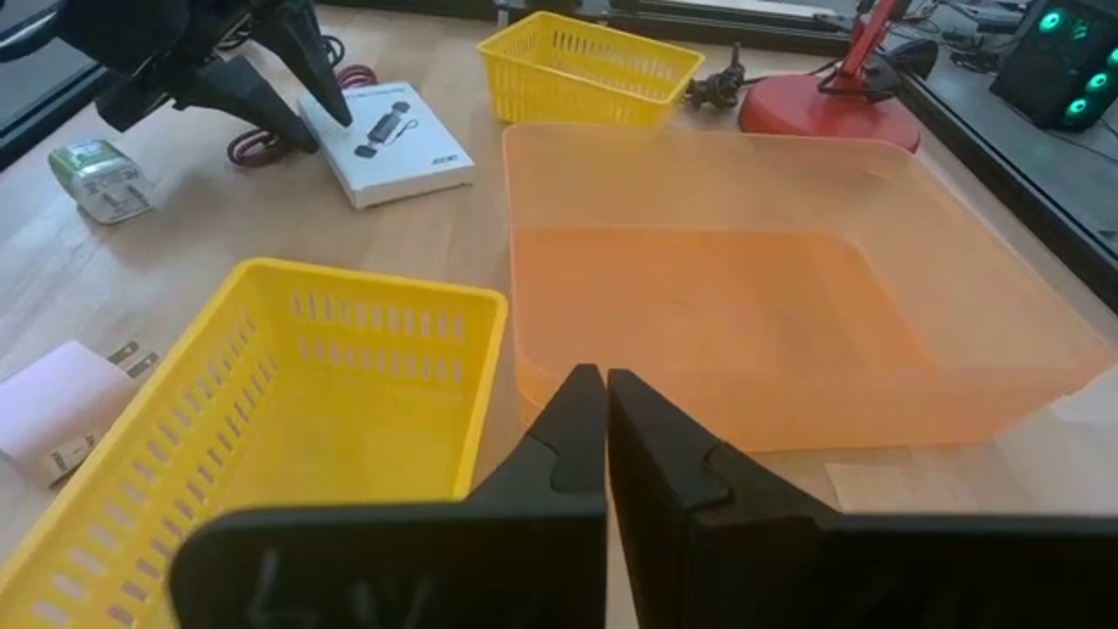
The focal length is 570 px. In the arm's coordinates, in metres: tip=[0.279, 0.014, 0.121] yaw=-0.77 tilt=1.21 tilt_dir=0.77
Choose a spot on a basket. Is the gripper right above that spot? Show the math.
Basket: at (262, 437)
Where the gripper would land: below the image
Error right in the image ≈ -0.123 m
Error up in the image ≈ 0.074 m
Image right, in the arm's axes = (cos(yaw), sin(yaw)) = (cos(-0.77), sin(-0.77)) = (0.718, -0.696)
Image up, in the arm's axes = (-sin(yaw), cos(yaw)) = (0.696, 0.718)
Move = error right × image right + error up × image up = -0.123 × (0.718, -0.696) + 0.074 × (0.696, 0.718) = (-0.037, 0.139) m
Goal = tip + move = (0.279, 0.014) + (-0.037, 0.139) = (0.242, 0.153) m
Length of the move = √((-0.037)² + 0.139²) = 0.144 m
Lined up (within 0.02 m)? 0.144 ≥ 0.02, so no
